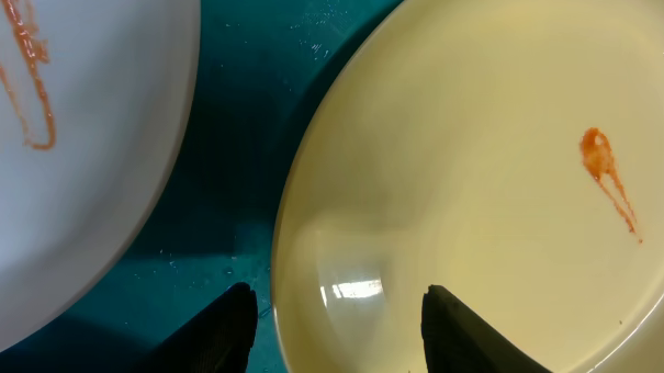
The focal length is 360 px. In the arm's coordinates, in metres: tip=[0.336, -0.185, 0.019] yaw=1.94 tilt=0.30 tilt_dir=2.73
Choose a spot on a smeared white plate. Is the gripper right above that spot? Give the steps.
Smeared white plate: pixel (76, 143)
Where the gripper would land: (325, 270)
Gap right in the picture ≈ -0.063 m
Gap up in the picture ≈ 0.042 m
Picture right, in the arm's axes = (cos(yaw), sin(yaw)) = (cos(1.94), sin(1.94)) = (-0.361, 0.933)
Picture up, in the arm's axes = (-sin(yaw), cos(yaw)) = (-0.933, -0.361)
Move = gap right * picture right + gap up * picture up = -0.063 * (-0.361, 0.933) + 0.042 * (-0.933, -0.361) = (-0.016, -0.074) m
New position = tip + move = (0.336, -0.185) + (-0.016, -0.074) = (0.320, -0.259) m
Distance to move = sqrt((-0.016)^2 + (-0.074)^2) = 0.076 m
Lined up (within 0.02 m)? 0.076 >= 0.02, so no
